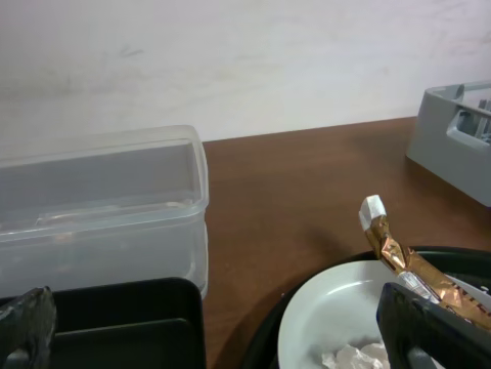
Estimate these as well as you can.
**With 6 cm more along my pointing direction, would I still be short of the wrapper at (x=413, y=272)? True or false?**
True

**With 5.5 cm more along my pointing direction, would I still be short of the plate at (x=321, y=318)? True or false?**
True

**Which way must you shift to be aligned with the wrapper at (x=413, y=272): left or right? Tell me briefly.**
Hmm, right.

**Sideways distance, fingertips to the plate at (x=321, y=318)? Report lengths in centimetres. Round it. Answer in a sentence.**
I'd say 8 cm right.

